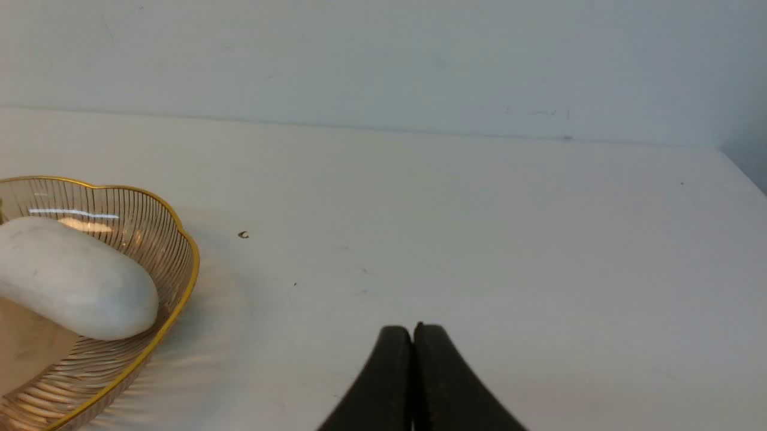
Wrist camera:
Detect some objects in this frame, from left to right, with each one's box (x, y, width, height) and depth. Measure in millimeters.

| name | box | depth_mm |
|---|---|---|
| white oblong object | [0, 217, 159, 124] | 284 |
| gold wire basket | [0, 177, 199, 254] | 364 |
| beige object | [0, 298, 78, 98] | 298 |

